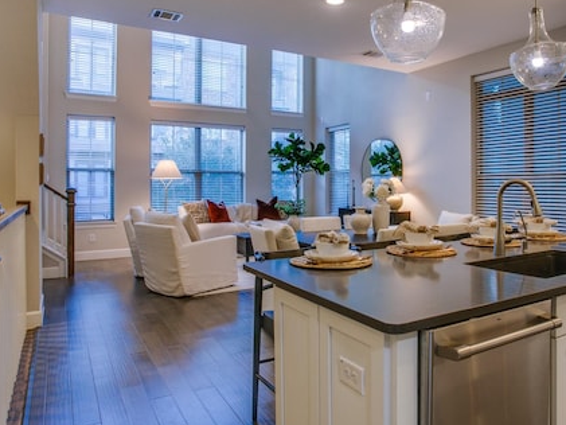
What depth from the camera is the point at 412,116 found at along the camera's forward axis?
6529mm

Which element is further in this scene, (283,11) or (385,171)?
(385,171)

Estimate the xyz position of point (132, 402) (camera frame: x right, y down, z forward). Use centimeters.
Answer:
(-83, 107, 271)

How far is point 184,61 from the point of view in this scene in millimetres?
8394

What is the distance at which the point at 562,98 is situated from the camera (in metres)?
4.51

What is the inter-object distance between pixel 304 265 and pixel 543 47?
6.88 feet

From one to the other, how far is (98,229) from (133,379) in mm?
5320

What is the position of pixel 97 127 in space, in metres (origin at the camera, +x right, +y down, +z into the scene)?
(-3.08, -1.46, 7.91)

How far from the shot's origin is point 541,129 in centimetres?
479

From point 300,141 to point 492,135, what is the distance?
163 inches

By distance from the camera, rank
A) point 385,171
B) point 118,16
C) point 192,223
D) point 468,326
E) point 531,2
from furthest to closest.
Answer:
point 385,171, point 192,223, point 118,16, point 531,2, point 468,326

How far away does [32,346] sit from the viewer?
145 inches

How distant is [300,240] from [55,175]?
192 inches

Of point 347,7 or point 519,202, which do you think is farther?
point 519,202

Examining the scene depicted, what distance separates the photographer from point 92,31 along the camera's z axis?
766cm

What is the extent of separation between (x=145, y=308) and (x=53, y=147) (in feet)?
13.8

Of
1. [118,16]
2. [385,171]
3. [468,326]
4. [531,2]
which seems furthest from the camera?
[385,171]

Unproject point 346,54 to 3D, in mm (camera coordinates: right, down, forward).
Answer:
(819, -2031, 5551)

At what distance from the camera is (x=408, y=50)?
2.34m

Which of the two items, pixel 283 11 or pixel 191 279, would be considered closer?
pixel 283 11

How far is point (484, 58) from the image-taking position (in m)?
5.22

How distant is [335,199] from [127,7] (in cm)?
558

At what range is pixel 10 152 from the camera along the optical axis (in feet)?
13.1
